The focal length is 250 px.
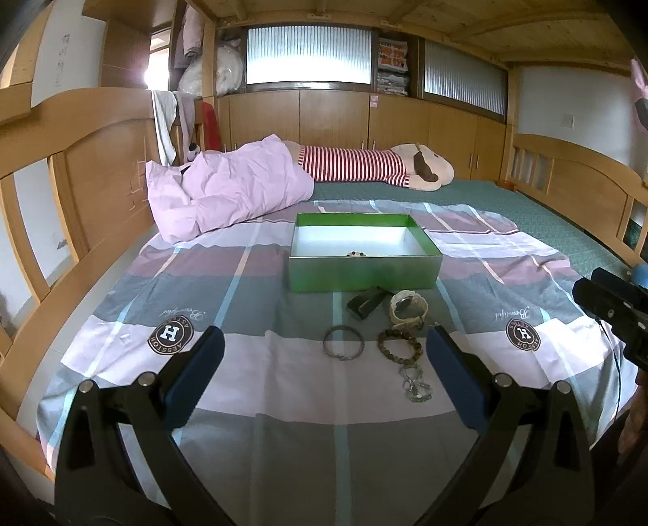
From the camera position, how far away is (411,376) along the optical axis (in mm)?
285

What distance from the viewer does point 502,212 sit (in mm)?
869

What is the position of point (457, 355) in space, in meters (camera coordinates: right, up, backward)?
(0.052, -0.038, -0.081)

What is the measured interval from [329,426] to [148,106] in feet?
2.888

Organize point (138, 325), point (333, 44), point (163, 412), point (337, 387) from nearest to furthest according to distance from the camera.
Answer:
point (163, 412) → point (337, 387) → point (138, 325) → point (333, 44)

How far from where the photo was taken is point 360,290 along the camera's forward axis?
0.440m

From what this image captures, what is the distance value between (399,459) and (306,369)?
6.56 inches

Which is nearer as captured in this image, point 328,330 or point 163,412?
point 163,412

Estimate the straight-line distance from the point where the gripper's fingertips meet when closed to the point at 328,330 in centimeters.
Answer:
24.3

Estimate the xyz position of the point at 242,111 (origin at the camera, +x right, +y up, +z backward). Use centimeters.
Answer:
(-43.5, 77.9, -112.0)

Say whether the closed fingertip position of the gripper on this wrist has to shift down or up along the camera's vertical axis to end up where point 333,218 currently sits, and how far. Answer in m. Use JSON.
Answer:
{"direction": "up", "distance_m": 0.123}

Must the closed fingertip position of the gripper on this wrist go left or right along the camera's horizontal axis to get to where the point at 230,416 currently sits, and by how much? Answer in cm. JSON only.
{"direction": "left", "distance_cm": 10.8}

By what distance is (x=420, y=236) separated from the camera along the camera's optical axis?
514 millimetres

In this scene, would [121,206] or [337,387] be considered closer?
[337,387]

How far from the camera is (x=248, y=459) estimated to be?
0.185 metres

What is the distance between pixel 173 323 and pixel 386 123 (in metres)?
1.369

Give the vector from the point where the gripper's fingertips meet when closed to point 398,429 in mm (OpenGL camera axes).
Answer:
(84, -161, -90)

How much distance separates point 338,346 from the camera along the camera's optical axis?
1.098 feet

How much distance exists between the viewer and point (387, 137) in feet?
4.171

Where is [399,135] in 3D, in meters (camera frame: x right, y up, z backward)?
(0.433, 0.695, -1.268)

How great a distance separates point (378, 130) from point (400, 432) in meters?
1.389

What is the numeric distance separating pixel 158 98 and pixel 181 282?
61.4 cm

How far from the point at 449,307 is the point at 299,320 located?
262 mm

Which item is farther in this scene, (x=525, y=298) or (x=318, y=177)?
(x=318, y=177)

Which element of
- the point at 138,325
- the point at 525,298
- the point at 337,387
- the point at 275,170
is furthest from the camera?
the point at 275,170

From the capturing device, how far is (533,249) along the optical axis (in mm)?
577

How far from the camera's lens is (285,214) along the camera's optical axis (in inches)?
29.94
